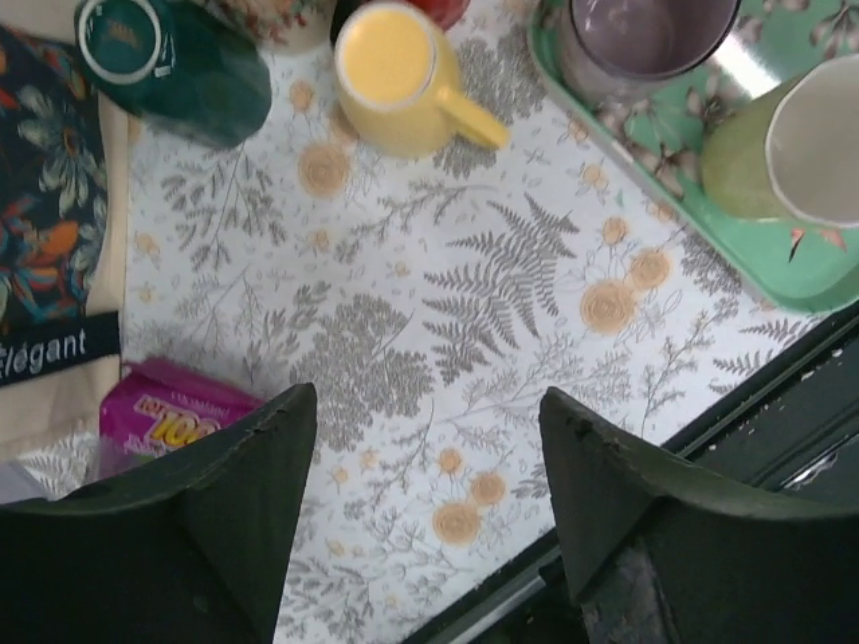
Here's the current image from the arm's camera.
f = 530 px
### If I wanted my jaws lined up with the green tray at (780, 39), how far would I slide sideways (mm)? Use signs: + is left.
-235

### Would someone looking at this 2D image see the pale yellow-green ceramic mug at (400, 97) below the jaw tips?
no

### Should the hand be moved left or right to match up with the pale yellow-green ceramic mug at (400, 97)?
left

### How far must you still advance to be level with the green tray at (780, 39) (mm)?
294

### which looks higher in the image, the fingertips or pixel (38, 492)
the fingertips

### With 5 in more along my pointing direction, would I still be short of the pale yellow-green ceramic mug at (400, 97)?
yes

